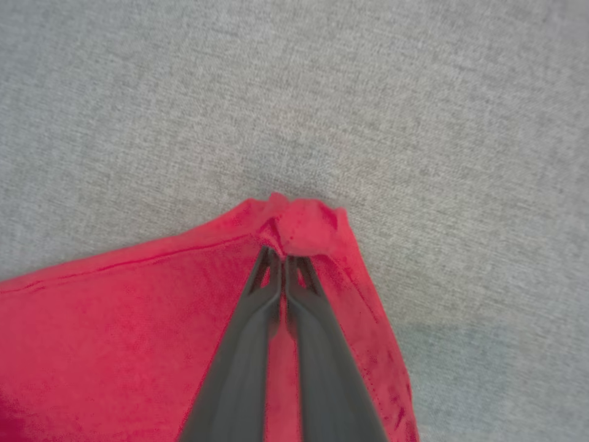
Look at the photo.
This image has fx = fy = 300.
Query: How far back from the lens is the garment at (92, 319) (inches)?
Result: 4.7
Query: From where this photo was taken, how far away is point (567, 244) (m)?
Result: 0.120
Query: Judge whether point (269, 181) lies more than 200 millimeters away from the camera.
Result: no
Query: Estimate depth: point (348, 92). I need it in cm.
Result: 11.6
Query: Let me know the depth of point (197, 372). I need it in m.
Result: 0.120
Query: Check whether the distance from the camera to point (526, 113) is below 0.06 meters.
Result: no
